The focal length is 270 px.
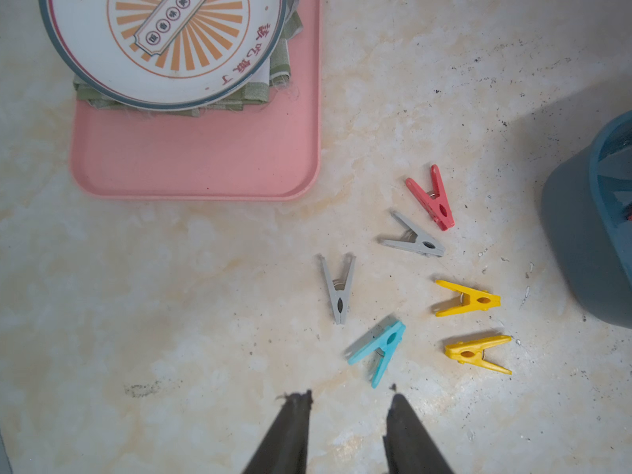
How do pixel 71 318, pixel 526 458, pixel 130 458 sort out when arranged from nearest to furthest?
pixel 526 458 < pixel 130 458 < pixel 71 318

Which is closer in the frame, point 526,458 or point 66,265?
point 526,458

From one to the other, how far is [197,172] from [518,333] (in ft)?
1.038

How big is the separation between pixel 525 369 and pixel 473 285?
80 mm

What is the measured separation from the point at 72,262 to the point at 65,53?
0.523ft

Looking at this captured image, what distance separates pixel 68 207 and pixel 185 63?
6.34 inches

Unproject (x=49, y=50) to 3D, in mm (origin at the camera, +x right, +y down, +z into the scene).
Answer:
(-251, -165, 284)

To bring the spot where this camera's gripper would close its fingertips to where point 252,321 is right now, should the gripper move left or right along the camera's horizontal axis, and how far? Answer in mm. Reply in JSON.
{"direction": "left", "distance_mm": 62}

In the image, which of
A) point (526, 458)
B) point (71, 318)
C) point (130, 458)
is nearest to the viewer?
point (526, 458)

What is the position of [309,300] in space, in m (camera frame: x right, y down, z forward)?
(-0.004, 0.053, 0.233)

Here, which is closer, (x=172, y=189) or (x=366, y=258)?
(x=366, y=258)

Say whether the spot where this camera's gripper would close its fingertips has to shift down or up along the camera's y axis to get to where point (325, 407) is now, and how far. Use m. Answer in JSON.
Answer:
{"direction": "down", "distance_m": 0.081}

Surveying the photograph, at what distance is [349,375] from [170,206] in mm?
213

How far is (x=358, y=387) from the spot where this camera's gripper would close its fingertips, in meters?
0.146

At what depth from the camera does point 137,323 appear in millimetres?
242

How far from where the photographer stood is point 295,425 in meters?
0.075

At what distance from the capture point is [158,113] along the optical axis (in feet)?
0.869

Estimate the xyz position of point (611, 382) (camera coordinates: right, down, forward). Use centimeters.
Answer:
(25.7, 11.8, 20.3)

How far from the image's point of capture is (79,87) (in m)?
0.252

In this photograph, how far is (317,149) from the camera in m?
0.241

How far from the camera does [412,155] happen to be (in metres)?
0.244

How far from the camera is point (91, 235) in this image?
256 mm

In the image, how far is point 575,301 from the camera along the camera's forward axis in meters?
0.215

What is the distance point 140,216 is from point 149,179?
0.033 metres

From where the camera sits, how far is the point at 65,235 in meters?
0.258

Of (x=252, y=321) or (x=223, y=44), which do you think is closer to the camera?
(x=252, y=321)

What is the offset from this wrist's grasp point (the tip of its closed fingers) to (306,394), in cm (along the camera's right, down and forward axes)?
(-1.5, 7.0, 12.9)
